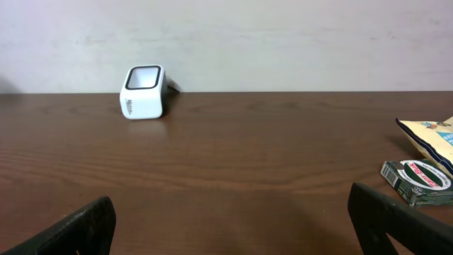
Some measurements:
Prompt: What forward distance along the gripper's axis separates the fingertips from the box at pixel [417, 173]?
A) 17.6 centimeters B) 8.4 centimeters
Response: A

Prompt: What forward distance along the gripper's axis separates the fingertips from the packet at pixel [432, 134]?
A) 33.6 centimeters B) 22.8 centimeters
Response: B

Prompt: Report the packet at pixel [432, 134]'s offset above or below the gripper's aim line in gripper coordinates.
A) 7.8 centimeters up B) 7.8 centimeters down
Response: B

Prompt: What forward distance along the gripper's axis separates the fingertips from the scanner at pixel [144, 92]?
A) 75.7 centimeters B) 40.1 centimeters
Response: B

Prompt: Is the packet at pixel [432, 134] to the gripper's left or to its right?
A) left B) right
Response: B

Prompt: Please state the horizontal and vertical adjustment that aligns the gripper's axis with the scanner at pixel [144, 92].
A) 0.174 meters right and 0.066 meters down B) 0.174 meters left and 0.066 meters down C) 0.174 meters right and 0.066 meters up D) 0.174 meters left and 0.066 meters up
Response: B

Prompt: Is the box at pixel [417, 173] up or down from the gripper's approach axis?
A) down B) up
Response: A

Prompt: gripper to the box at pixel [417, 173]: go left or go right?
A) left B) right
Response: B

